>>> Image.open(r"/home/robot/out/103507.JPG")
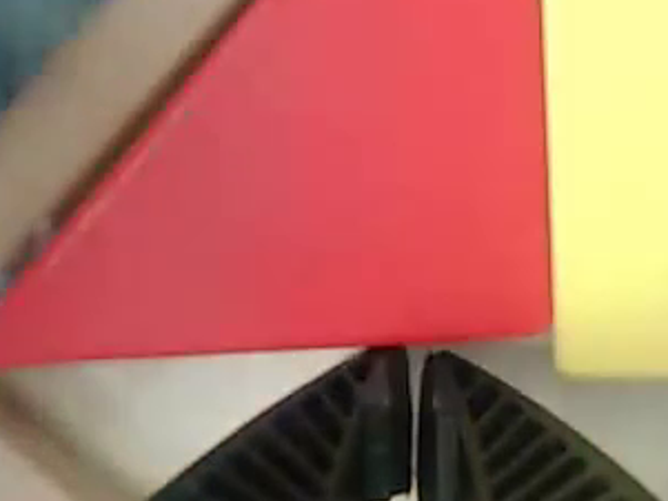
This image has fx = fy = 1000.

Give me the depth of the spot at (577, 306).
~116 mm
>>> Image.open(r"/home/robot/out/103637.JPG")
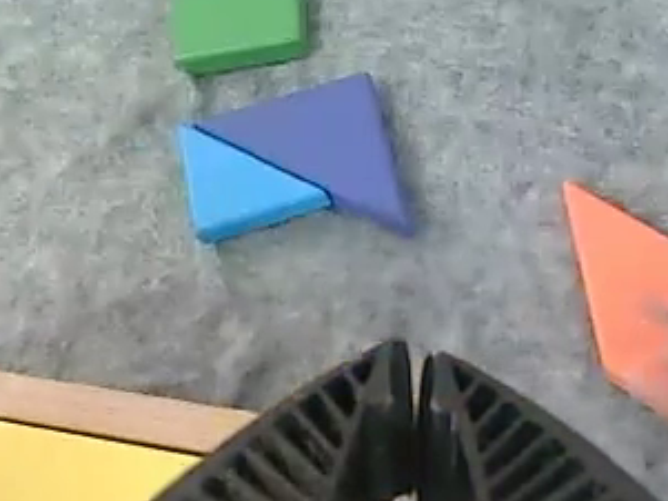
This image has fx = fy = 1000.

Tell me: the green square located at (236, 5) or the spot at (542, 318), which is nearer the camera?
the spot at (542, 318)
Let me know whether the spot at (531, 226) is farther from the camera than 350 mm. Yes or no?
no
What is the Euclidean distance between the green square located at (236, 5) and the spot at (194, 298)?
~84 mm
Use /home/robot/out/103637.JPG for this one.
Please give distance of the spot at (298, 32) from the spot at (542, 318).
~104 mm
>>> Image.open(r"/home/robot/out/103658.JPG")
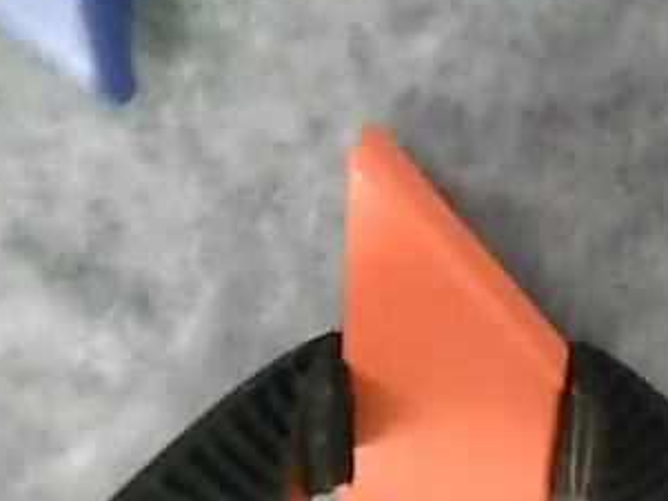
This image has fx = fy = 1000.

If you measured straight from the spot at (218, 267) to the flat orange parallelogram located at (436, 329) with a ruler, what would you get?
~28 mm
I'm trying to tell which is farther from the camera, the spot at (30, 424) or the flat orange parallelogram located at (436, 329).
the spot at (30, 424)
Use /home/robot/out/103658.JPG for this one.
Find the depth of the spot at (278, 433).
~109 mm
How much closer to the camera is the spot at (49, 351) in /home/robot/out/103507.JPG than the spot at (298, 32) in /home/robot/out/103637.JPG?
150 mm
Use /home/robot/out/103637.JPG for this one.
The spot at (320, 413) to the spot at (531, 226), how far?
~138 mm
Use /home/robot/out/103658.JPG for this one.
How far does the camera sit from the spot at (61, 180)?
~122 mm
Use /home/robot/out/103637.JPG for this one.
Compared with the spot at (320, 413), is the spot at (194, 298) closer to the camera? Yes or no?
no
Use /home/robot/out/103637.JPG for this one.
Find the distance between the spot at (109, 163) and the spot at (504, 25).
~113 mm
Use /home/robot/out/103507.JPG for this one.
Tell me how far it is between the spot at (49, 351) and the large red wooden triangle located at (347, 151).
~43 mm
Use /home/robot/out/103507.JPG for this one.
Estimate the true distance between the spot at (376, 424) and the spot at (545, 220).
~30 mm
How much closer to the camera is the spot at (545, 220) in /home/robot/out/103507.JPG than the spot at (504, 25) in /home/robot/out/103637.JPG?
155 mm
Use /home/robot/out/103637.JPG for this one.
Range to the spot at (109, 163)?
~282 mm
